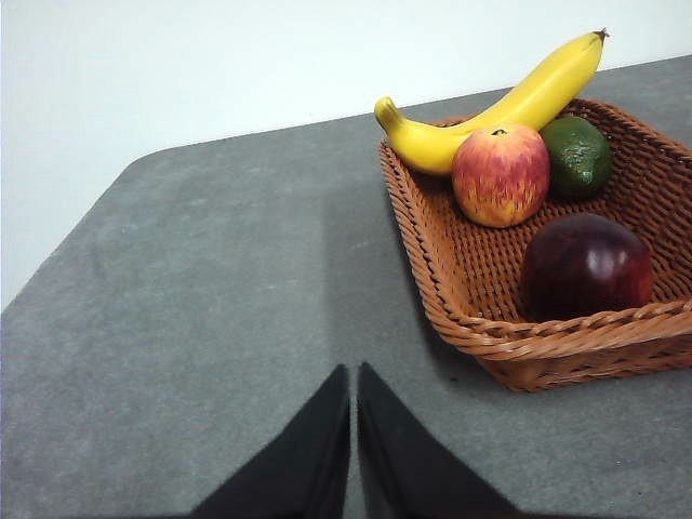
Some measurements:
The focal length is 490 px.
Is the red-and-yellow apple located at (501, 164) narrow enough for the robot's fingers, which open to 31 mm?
Nope.

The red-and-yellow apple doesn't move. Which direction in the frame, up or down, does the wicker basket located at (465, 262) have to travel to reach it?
up

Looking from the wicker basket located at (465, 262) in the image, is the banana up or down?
up

